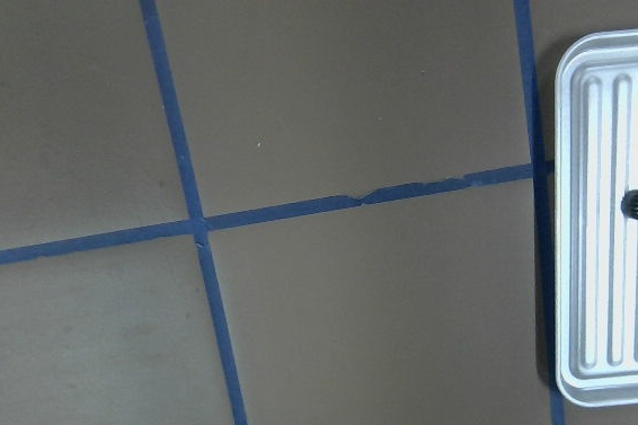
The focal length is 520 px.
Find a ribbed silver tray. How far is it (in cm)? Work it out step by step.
Position in the image: (631, 87)
Edges: (631, 31), (631, 401)
Size in the image = 401 - 31 = 370 px
Real size ≈ 26.2 cm
Distance from the camera = focal length * real size / size in the image = 520 * 26.2 / 370 = 36.8 cm
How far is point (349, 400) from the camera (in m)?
0.397
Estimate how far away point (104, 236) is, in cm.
36.9
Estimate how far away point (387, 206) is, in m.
0.365
